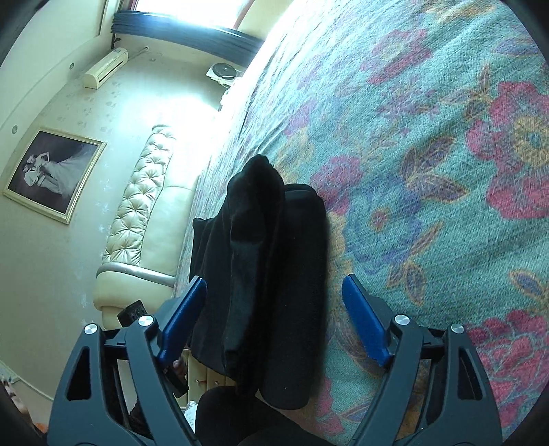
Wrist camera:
Prompt: From the camera's point of view, which is nearer: the tufted cream headboard @ (137, 219) or the spot at pixel (440, 245)?
Response: It looks like the spot at pixel (440, 245) is nearer.

Prompt: Between the tufted cream headboard @ (137, 219) and the spot at pixel (409, 235), what's the distance? Give it in millimetres. A rough figure will do.
Response: approx 1566 mm

Prompt: what's the real distance the spot at pixel (338, 215) to the spot at pixel (384, 172)
Give it in millimetres. A rough figure will do.
Response: About 51 mm, straight-line.

